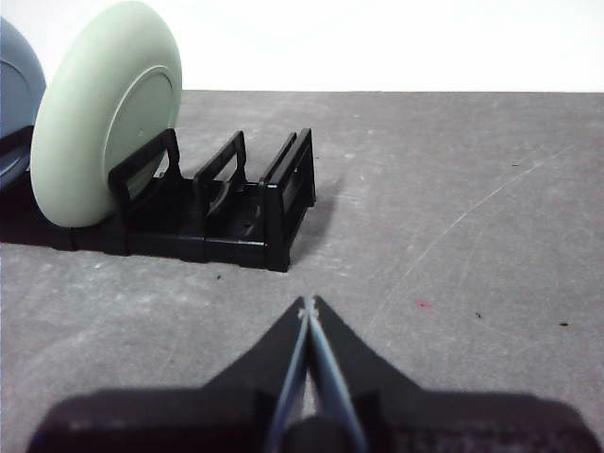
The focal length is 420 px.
Question: Looking at this photo, what's the depth of point (558, 119), in cm? Just the number.
Answer: 58.2

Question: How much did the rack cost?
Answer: I can't tell its price from a photo.

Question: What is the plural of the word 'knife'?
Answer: The plural of 'knife' is 'knives'.

Question: how far between the blue plate @ (13, 103) and point (500, 243)
(Unit: cm) Just the number.
Answer: 47.7

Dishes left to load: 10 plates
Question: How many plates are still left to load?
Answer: There are 10 plates left to load.

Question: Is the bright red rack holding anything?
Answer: Yes, but the rack is black, not red.

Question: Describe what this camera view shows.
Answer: A black rack stands on a worn grey surface, with a pale green plate upright in it and part of a blue one at the left edge. The slots on the right side of the rack are empty. The blurry tips of a gripper show at the bottom of the view.

